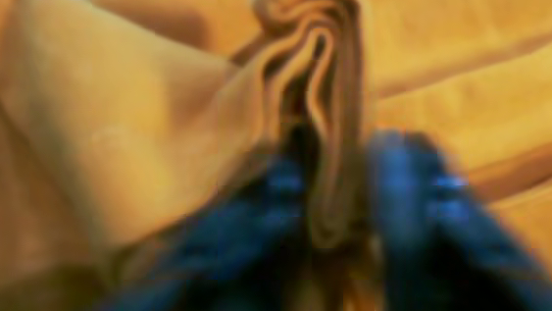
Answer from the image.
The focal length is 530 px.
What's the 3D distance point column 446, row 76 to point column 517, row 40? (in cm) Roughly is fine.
The distance from point column 446, row 76 to point column 517, row 40 is 3 centimeters.

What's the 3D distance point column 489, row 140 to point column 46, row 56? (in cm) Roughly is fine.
The distance from point column 489, row 140 to point column 46, row 56 is 12 centimeters.

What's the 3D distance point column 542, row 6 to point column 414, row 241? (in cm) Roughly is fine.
The distance from point column 542, row 6 to point column 414, row 241 is 12 centimeters.

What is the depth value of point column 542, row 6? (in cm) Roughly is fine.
Seen from the camera, point column 542, row 6 lies at a depth of 16 centimeters.

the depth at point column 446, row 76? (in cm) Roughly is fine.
Seen from the camera, point column 446, row 76 lies at a depth of 16 centimeters.

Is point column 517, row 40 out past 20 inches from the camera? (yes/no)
No

